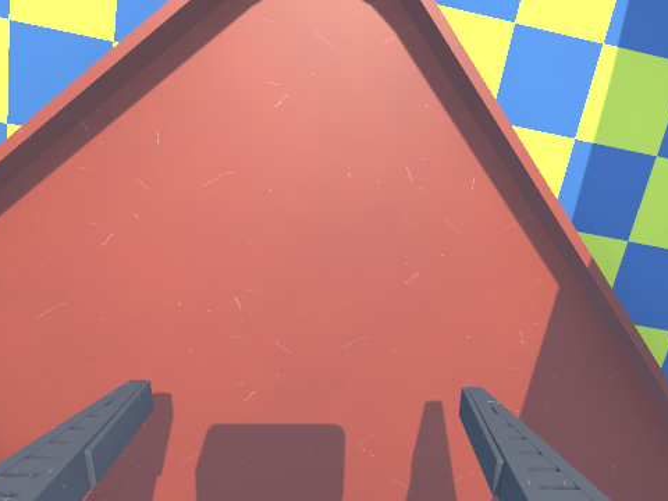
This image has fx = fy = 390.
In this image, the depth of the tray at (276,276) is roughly 12.2 centimeters.
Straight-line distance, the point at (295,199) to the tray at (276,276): 2.5 centimeters.
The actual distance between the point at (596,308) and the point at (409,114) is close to 8.8 centimeters.
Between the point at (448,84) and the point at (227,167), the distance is 6.9 centimeters.
